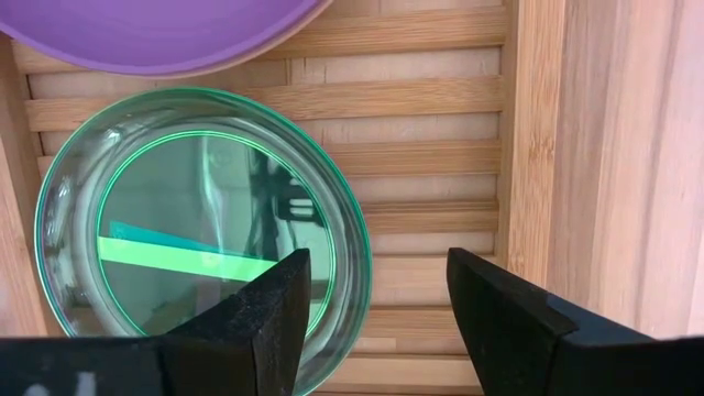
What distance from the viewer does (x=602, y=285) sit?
16.9 centimetres

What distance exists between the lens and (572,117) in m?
0.156

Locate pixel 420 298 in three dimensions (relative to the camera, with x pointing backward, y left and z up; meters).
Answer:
(-0.173, -0.035, -0.048)

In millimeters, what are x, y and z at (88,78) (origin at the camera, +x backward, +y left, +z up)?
(-167, 122, 57)

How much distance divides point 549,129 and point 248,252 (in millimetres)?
142

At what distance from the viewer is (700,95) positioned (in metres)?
0.150

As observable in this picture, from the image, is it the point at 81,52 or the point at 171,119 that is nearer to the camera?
the point at 81,52

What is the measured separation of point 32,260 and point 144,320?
0.199 feet

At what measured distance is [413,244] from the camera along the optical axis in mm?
169

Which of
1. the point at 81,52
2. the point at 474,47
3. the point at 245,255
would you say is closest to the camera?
the point at 81,52

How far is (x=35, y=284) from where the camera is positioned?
17.5cm

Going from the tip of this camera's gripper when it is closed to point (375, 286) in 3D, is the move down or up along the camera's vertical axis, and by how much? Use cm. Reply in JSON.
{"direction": "down", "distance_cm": 2.4}

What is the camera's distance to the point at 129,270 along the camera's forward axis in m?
0.177

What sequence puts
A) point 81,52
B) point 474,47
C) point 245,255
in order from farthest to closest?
point 245,255
point 474,47
point 81,52

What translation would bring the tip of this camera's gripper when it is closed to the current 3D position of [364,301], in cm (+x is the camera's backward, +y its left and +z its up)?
(-5.8, 0.3, -2.9)

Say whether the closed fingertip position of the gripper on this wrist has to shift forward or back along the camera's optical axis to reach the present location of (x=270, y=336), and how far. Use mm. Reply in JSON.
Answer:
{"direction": "back", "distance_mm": 43}

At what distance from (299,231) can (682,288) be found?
18.1 centimetres

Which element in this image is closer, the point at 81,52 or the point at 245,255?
the point at 81,52

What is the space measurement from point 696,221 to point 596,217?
1.69 inches

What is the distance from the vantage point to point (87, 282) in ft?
0.580

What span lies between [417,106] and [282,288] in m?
0.110

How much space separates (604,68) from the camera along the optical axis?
15.1 centimetres

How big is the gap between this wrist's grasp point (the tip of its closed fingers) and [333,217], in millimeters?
56

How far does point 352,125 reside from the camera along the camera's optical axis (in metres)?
0.161

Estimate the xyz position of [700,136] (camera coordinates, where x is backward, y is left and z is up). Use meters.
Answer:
(-0.153, -0.151, 0.027)

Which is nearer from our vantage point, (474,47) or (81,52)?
(81,52)

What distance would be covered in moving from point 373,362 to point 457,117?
12.6 centimetres
